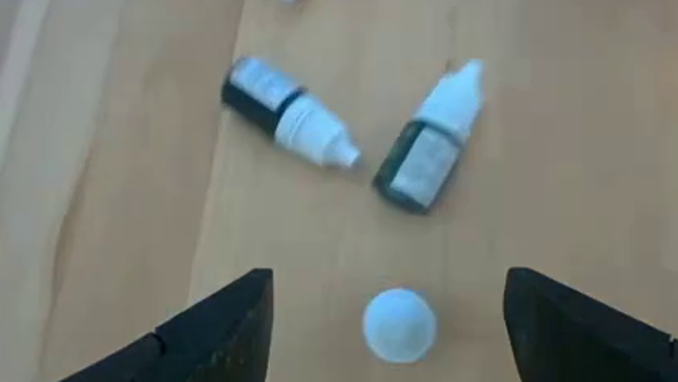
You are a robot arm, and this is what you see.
[request] The upright white-capped dropper at [402, 325] — depth?
[reply] Its depth is about 0.115 meters.
[request] Point [257, 36] — depth?
[reply] Its depth is about 0.184 meters.
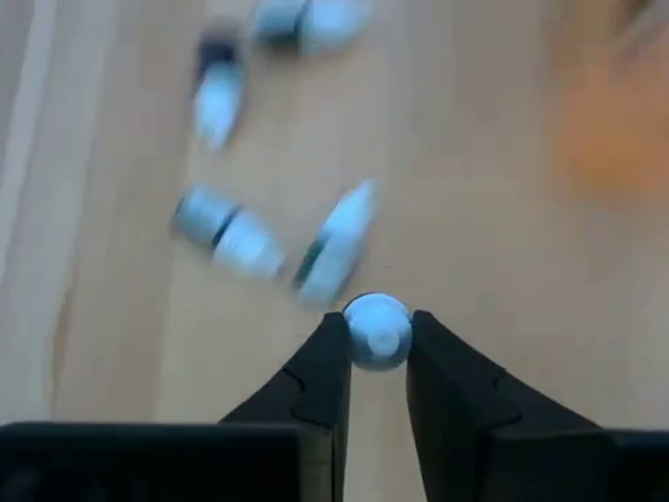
[request] Point [657, 169] — depth?
[reply] Its depth is about 0.182 meters.
[request] The tiny white-capped bottle at [375, 333] — depth?
[reply] Its depth is about 0.092 meters.
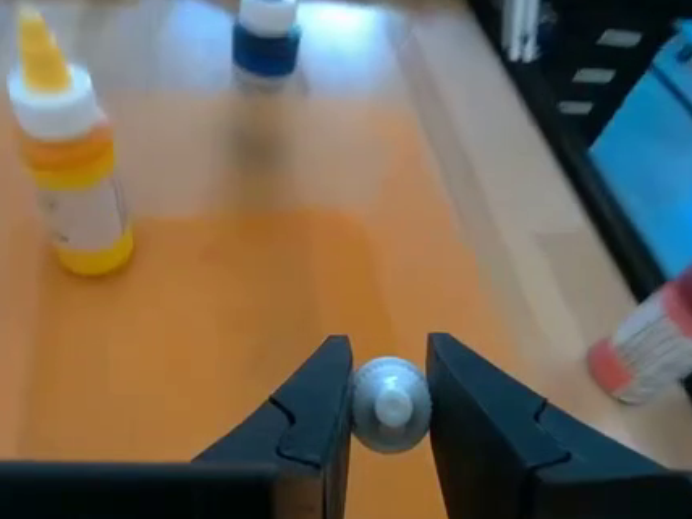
[request] The small white-capped bottle at [387, 405] — depth?
[reply] Its depth is about 0.092 meters.
[request] Point [382, 353] — depth?
[reply] Its depth is about 0.250 meters.
